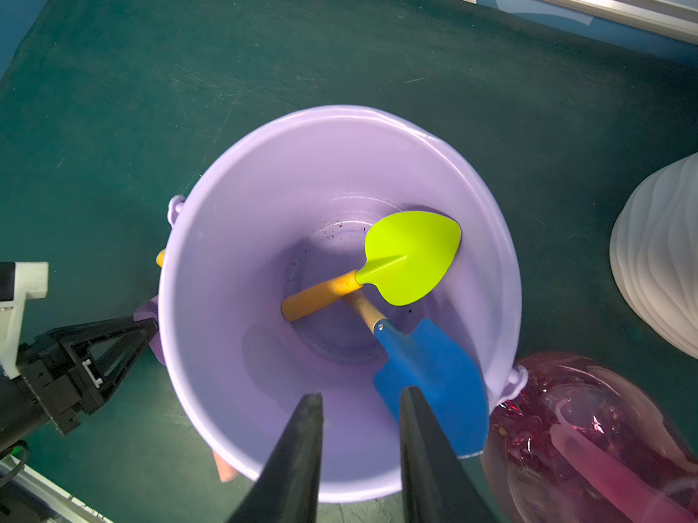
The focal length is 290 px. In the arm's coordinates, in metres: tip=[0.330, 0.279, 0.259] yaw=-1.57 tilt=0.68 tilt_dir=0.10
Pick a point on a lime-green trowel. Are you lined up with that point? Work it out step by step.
Lime-green trowel: pixel (412, 242)
Going straight down, the gripper lands at: (364, 342)
Gap right in the picture ≈ 0.041 m
Gap up in the picture ≈ 0.082 m
Picture right, in the arm's axes = (cos(yaw), sin(yaw)) = (cos(-1.57), sin(-1.57)) = (0.001, -1.000)
Picture up, in the arm's axes = (-sin(yaw), cos(yaw)) = (1.000, 0.001)
Move = gap right × picture right + gap up × picture up = 0.041 × (0.001, -1.000) + 0.082 × (1.000, 0.001) = (0.082, -0.041) m
Target = tip + move = (0.330, 0.279) + (0.082, -0.041) = (0.412, 0.238) m
Distance to move = √(0.082² + (-0.041)²) = 0.092 m
Lined up (within 0.02 m)? 0.092 ≥ 0.02, so no
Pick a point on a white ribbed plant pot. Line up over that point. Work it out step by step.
White ribbed plant pot: pixel (688, 246)
Going straight down, the gripper lands at: (364, 342)
Gap right in the picture ≈ 0.258 m
Gap up in the picture ≈ 0.080 m
Picture right, in the arm's axes = (cos(yaw), sin(yaw)) = (cos(-1.57), sin(-1.57)) = (0.001, -1.000)
Picture up, in the arm's axes = (-sin(yaw), cos(yaw)) = (1.000, 0.001)
Move = gap right × picture right + gap up × picture up = 0.258 × (0.001, -1.000) + 0.080 × (1.000, 0.001) = (0.080, -0.258) m
Target = tip + move = (0.330, 0.279) + (0.080, -0.258) = (0.410, 0.021) m
Distance to move = √(0.080² + (-0.258)²) = 0.270 m
Lined up to begin with (within 0.02 m)? 0.270 ≥ 0.02, so no
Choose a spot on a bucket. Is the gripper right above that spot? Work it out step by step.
Bucket: pixel (278, 213)
Going straight down, the gripper lands at: (364, 342)
Gap right in the picture ≈ -0.075 m
Gap up in the picture ≈ 0.109 m
Picture right, in the arm's axes = (cos(yaw), sin(yaw)) = (cos(-1.57), sin(-1.57)) = (0.001, -1.000)
Picture up, in the arm's axes = (-sin(yaw), cos(yaw)) = (1.000, 0.001)
Move = gap right × picture right + gap up × picture up = -0.075 × (0.001, -1.000) + 0.109 × (1.000, 0.001) = (0.109, 0.075) m
Target = tip + move = (0.330, 0.279) + (0.109, 0.075) = (0.439, 0.354) m
Distance to move = √(0.109² + 0.075²) = 0.132 m
Lined up (within 0.02 m)? 0.132 ≥ 0.02, so no
